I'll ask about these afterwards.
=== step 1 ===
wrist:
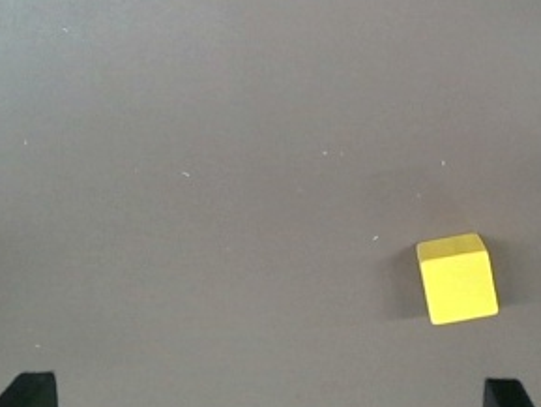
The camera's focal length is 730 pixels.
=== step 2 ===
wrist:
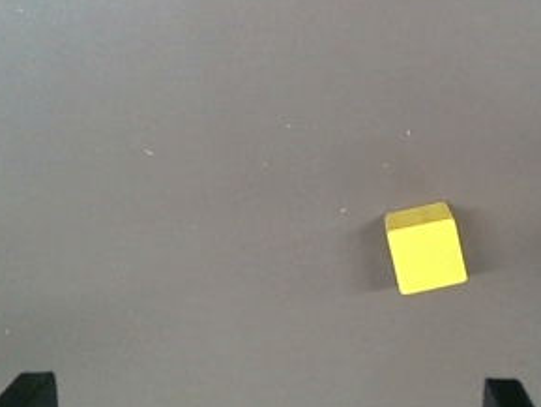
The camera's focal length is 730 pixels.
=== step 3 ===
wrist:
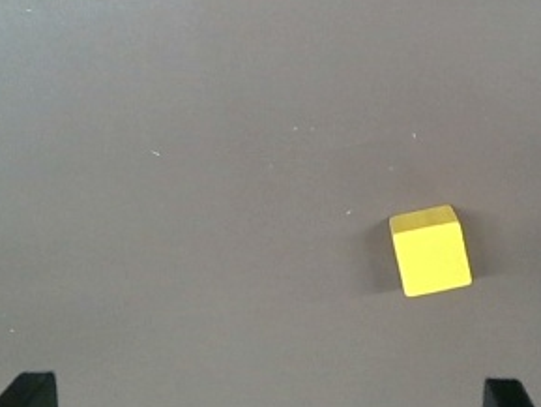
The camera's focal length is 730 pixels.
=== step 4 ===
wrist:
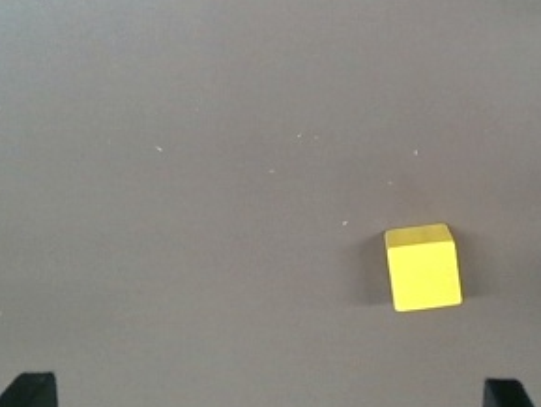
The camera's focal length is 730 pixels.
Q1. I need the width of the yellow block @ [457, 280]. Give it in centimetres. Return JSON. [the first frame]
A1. {"answer_cm": 5}

